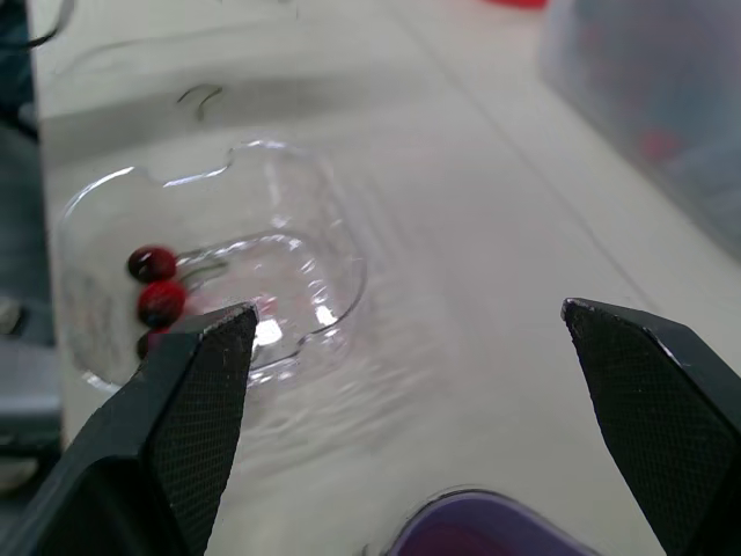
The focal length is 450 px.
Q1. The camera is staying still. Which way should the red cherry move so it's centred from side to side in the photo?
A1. Right

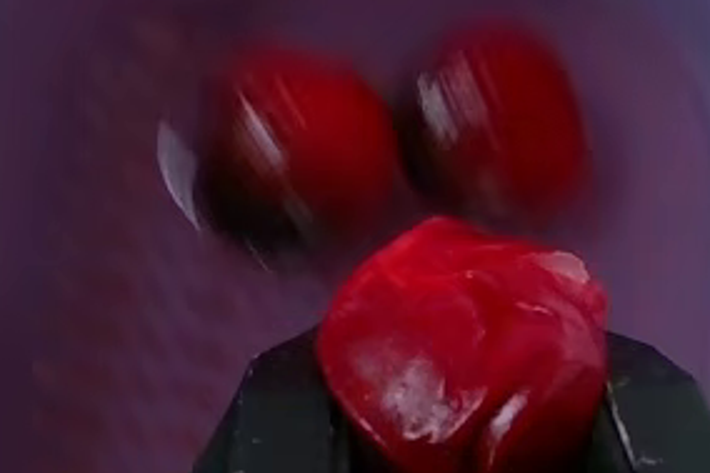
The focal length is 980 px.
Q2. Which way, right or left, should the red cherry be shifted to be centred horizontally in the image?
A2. Left

